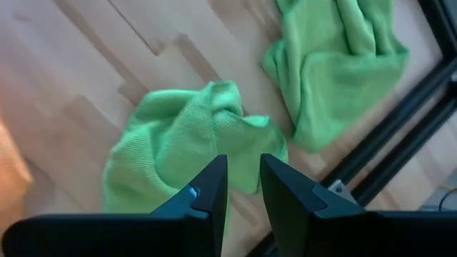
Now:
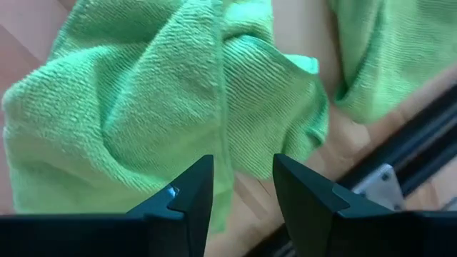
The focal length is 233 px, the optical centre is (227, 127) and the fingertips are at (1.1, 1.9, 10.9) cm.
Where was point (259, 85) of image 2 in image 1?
[233, 135]
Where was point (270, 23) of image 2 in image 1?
[238, 101]
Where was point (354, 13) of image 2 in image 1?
[287, 88]
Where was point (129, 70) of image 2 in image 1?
[166, 132]
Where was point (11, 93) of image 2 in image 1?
[116, 147]
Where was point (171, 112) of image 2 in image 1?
[188, 152]
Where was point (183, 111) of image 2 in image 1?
[193, 151]
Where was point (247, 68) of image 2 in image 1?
[225, 127]
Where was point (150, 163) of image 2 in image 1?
[179, 180]
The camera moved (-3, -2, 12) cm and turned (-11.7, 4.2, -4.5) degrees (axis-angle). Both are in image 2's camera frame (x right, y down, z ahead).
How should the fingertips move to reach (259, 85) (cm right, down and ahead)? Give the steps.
Match in image 1: (233, 135)
Lens distortion: small
With the camera's turn undone = (233, 135) rotated by (11.7, -4.2, 4.5) degrees = (217, 87)
Parallax in x = 217 - 259 = -42 px
Pixels from centre = 217 - 227 = -10 px
Depth = (focal length * move right - pixels from centre * move ahead) / parallax = (233 * (-3) - (-10) * 12) / (-42) = (-699 - (-120)) / (-42) = -579 / (-42) = 13.8 cm
Right of the camera = (x - centre x) * depth / focal length = (259 - 227) * 13.8 / 233 = 1.9 cm
Down from the camera = (y - centre y) * depth / focal length = (85 - 127) * 13.8 / 233 = -2.5 cm
Offset = (right, down, depth) - fingertips = (1.9, -2.5, 13.8) - (1.1, 1.9, 10.9) = (0.8, -4.4, 2.9) cm
Between the fingers? no
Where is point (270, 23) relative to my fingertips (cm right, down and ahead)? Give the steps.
Match in image 1: (238, 101)
Lens distortion: small
With the camera's turn undone = (238, 101) rotated by (11.7, -4.2, 4.5) degrees = (225, 51)
Parallax in x = 225 - 270 = -45 px
Pixels from centre = 225 - 227 = -2 px
Depth = (focal length * move right - pixels from centre * move ahead) / parallax = (233 * (-3) - (-2) * 12) / (-45) = (-699 - (-24)) / (-45) = -675 / (-45) = 15.0 cm
Right of the camera = (x - centre x) * depth / focal length = (270 - 227) * 15.0 / 233 = 2.8 cm
Down from the camera = (y - centre y) * depth / focal length = (23 - 127) * 15.0 / 233 = -6.7 cm
Offset = (right, down, depth) - fingertips = (2.8, -6.7, 15.0) - (1.1, 1.9, 10.9) = (1.7, -8.6, 4.1) cm
Between the fingers? no
